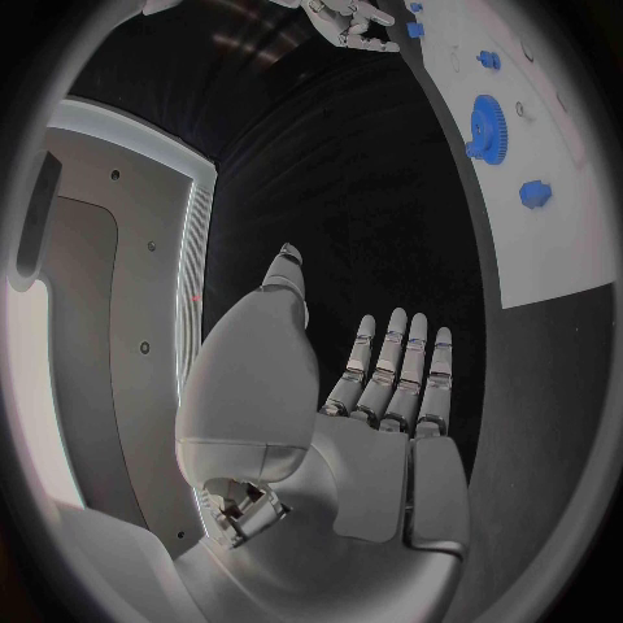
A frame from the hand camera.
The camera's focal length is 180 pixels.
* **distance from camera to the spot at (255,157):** 105.3cm.
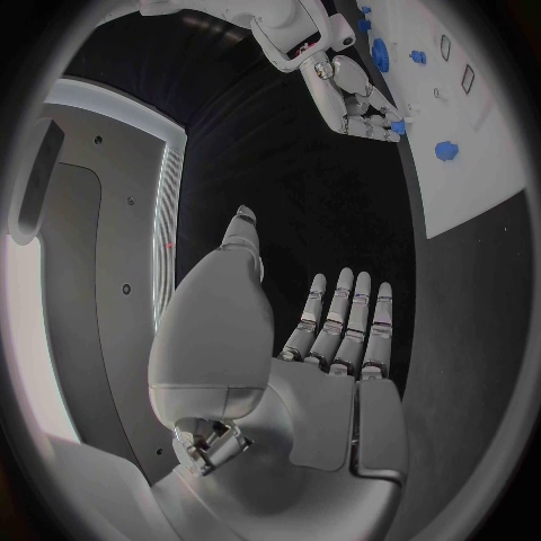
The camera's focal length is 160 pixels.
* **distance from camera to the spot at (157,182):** 114.1cm.
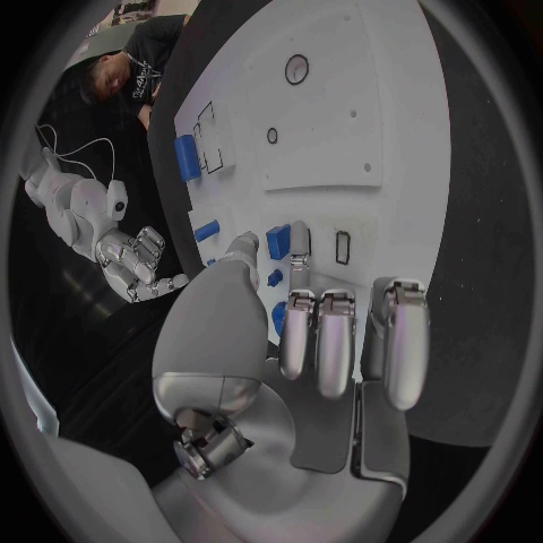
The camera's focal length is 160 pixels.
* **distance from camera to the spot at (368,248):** 10.6cm.
